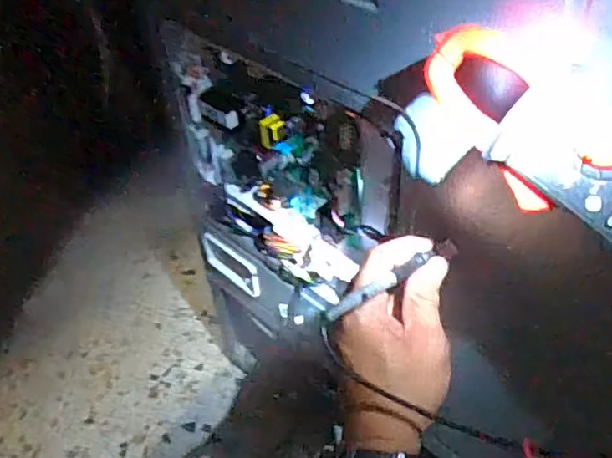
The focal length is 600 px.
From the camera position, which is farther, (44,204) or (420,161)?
(44,204)

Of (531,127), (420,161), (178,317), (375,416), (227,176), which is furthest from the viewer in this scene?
(178,317)

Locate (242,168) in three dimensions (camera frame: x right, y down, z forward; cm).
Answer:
(-6.8, -6.5, 64.3)

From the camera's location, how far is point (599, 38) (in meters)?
0.272

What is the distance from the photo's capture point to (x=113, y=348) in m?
1.028

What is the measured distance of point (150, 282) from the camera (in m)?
1.127

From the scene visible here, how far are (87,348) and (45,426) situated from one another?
0.156 metres

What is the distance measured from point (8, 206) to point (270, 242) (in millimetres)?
690

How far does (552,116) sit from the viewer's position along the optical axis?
280 mm

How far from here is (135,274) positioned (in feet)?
3.747

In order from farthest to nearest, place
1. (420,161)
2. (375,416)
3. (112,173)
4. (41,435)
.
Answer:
(112,173), (41,435), (420,161), (375,416)

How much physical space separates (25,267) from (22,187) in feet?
0.487

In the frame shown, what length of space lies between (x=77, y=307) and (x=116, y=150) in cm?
32.6

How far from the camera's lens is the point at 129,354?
3.327 ft

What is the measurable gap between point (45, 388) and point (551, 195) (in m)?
0.904

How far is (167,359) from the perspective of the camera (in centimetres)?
100.3

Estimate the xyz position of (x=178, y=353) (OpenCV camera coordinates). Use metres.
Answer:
(-0.215, 0.209, 1.013)

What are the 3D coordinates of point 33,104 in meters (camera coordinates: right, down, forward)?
(-0.489, -0.222, 1.075)

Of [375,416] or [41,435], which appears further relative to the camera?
[41,435]

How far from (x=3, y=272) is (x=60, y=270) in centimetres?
9.8

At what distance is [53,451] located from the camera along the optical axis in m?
0.884

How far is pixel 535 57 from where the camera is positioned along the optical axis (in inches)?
11.18

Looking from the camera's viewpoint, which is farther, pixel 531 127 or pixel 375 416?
pixel 375 416
